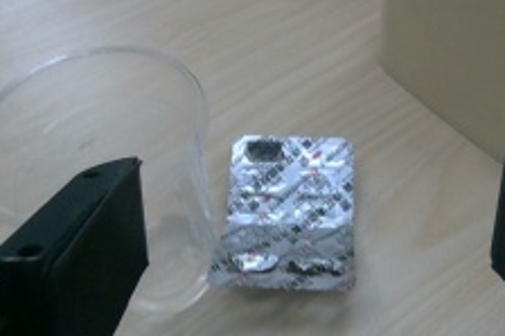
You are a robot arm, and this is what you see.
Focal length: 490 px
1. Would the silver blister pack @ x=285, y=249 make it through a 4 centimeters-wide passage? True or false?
false
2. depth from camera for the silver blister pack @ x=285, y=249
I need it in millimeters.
202 millimeters
